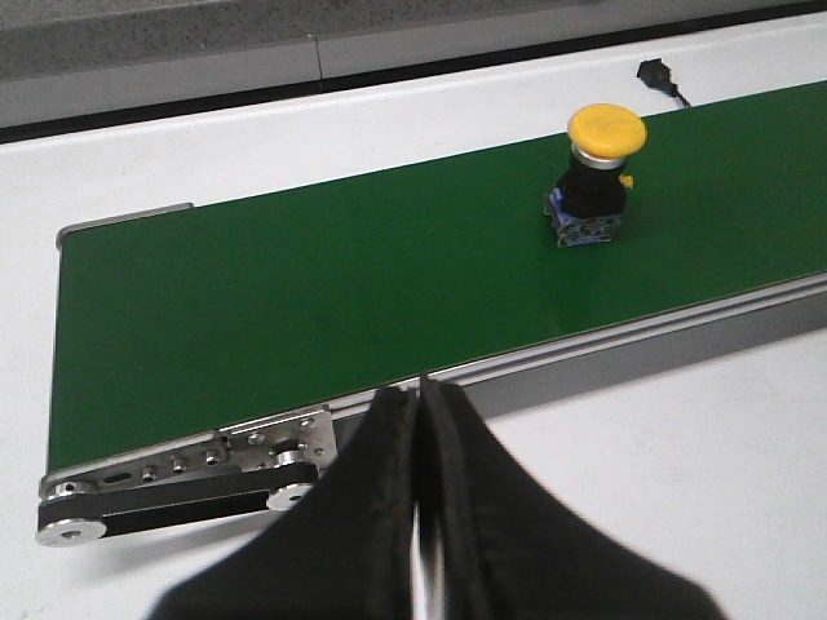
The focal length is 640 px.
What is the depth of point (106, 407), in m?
0.307
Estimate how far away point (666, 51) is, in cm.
59.7
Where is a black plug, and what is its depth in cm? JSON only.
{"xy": [653, 71], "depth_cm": 57.0}
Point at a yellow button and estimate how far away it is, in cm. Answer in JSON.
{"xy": [607, 129], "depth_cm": 31.5}
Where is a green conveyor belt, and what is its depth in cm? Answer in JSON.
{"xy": [208, 317], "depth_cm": 34.0}
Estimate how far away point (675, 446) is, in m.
0.367
